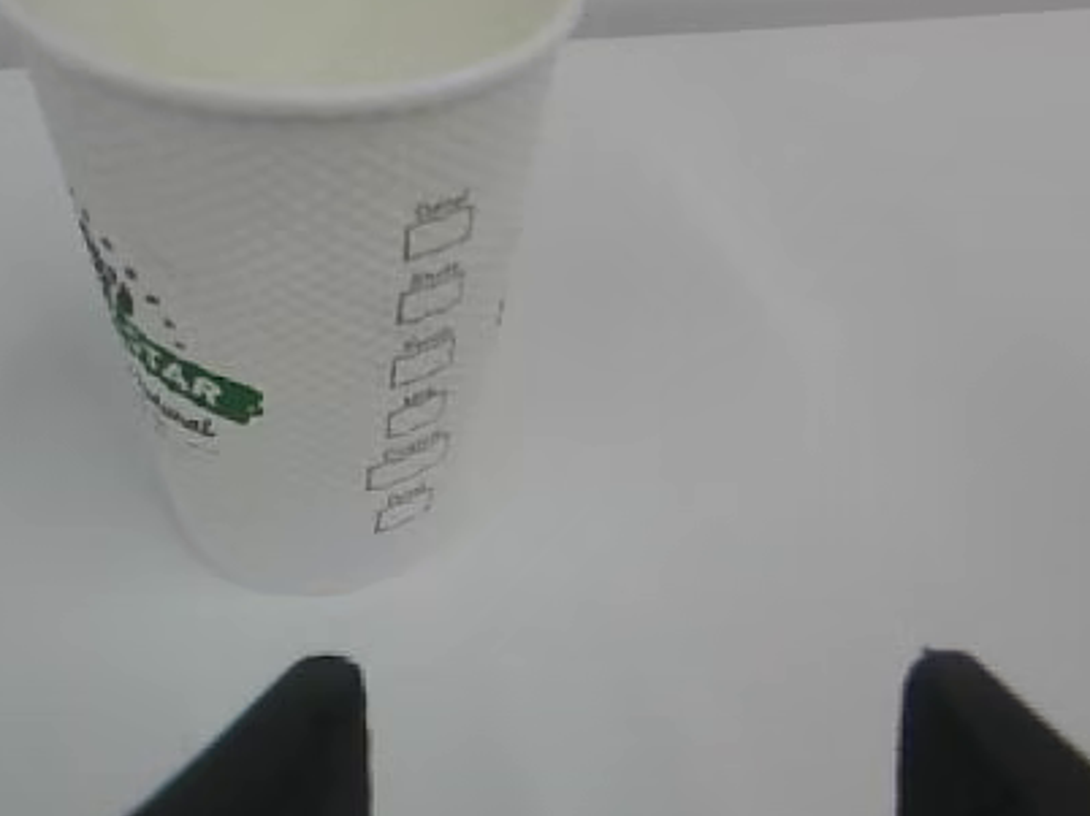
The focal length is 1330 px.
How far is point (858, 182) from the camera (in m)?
0.38
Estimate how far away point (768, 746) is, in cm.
23.9
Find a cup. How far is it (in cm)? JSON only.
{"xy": [286, 204], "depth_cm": 18.0}
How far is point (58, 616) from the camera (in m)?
0.24
